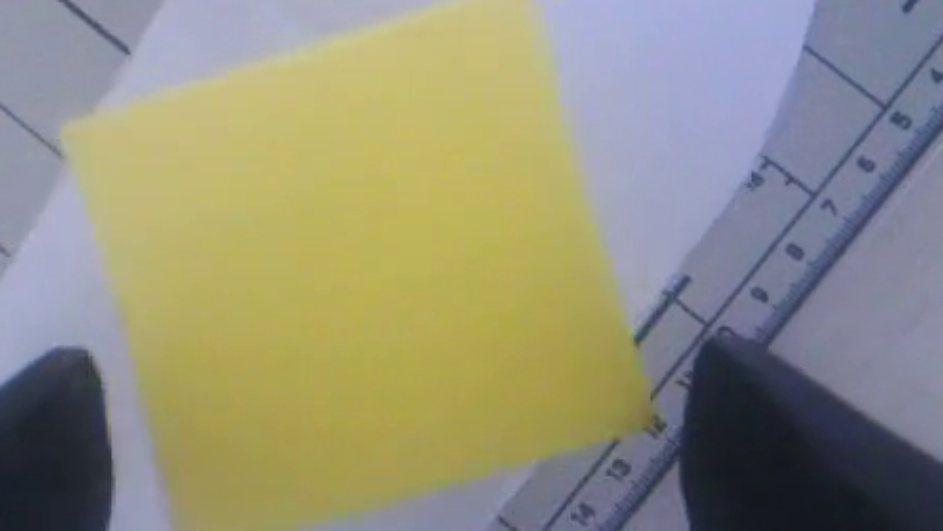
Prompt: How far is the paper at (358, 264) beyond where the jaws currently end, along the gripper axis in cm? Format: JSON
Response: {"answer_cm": 1.2}

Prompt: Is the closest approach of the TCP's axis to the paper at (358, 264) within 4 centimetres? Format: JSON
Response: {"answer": true}

